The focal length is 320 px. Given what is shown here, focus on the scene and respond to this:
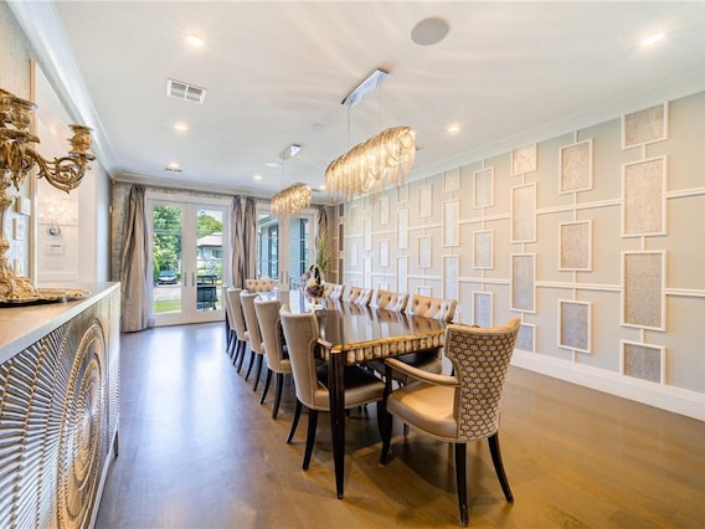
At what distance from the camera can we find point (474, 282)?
4.59 m

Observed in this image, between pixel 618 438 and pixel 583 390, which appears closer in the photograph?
pixel 618 438

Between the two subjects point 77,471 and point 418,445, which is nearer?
point 77,471

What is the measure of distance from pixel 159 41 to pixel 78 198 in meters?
3.04

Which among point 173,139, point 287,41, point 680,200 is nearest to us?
point 287,41

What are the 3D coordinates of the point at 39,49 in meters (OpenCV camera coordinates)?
(-2.13, -1.47, 2.21)

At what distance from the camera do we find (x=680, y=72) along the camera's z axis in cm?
265

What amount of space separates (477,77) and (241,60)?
1.97 meters

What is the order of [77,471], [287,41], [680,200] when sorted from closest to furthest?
[77,471]
[287,41]
[680,200]

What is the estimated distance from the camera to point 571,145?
3.54 metres

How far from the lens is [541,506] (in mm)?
1723

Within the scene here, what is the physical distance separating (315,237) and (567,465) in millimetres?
6593

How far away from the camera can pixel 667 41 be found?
2.29 metres

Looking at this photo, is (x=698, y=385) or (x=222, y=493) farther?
(x=698, y=385)

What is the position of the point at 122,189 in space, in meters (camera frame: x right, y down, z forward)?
(-4.23, -1.38, 5.94)

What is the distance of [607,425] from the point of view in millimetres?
2583

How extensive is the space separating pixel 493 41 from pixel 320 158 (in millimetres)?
3034

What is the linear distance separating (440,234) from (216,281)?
4.71m

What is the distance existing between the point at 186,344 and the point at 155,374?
1.33 meters

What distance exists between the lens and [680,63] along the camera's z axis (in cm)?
254

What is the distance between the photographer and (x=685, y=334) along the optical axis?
2764 mm

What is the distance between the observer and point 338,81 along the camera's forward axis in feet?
9.16

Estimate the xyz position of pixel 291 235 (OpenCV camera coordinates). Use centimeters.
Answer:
(-147, -70, 769)
